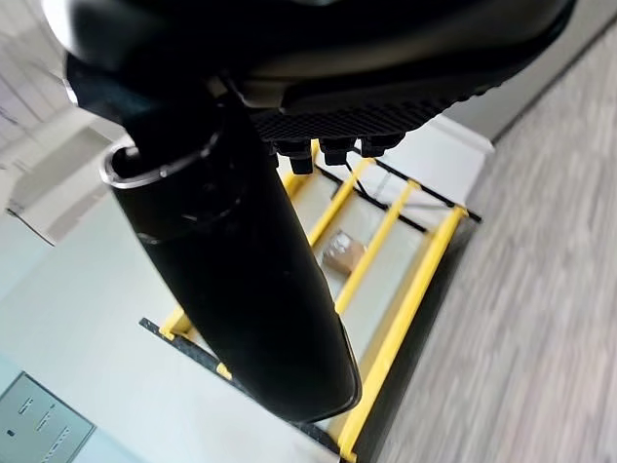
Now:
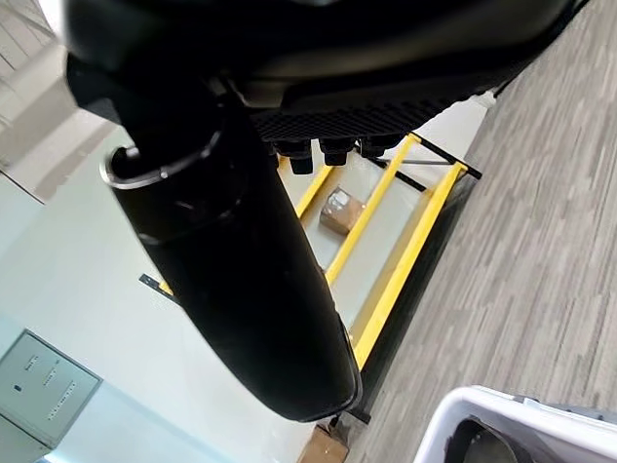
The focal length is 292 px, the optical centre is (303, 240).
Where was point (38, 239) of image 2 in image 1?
[45, 279]
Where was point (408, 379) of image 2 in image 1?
[415, 434]
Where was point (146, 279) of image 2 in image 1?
[146, 323]
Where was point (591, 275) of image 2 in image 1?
[594, 327]
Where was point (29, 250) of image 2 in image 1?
[36, 290]
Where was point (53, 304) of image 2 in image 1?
[53, 345]
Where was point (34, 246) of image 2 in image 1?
[41, 285]
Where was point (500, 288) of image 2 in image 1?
[505, 336]
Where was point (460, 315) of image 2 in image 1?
[467, 364]
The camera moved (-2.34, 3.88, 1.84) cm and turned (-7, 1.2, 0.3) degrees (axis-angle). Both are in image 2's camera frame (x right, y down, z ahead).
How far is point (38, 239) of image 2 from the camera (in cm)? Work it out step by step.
Match in image 1: (45, 279)
Lens distortion: small
Without the rotation = (45, 279) rotated by (7, -1.2, -0.3) degrees = (36, 245)
Parallax in y = 245 - 239 = 6 px, too small to triangulate
Depth ≈ 195.5 cm
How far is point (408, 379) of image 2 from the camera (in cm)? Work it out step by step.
Match in image 1: (415, 434)
Lens distortion: small
Without the rotation = (415, 434) rotated by (7, -1.2, -0.3) degrees = (402, 385)
Parallax in x = 402 - 408 = -6 px, too small to triangulate
Depth ≈ 141.0 cm
